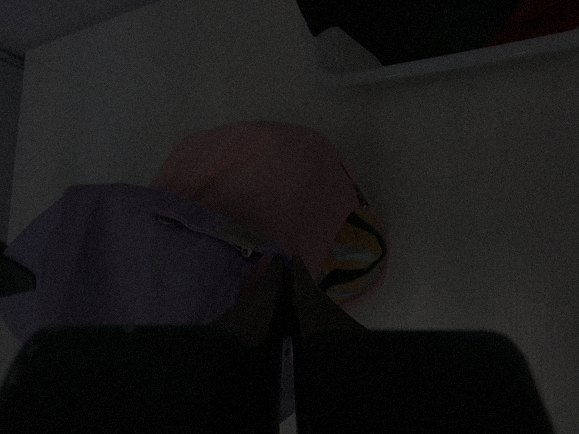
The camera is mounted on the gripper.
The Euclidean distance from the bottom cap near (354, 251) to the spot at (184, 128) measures 16.3 inches.
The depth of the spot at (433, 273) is 15.4 inches.
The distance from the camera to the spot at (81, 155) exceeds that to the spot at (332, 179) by 16.5 inches.
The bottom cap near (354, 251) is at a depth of 9.8 inches.
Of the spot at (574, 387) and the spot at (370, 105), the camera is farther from the spot at (370, 105).
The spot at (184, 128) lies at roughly 22.2 inches from the camera.
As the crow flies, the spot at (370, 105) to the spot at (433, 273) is 8.6 inches.
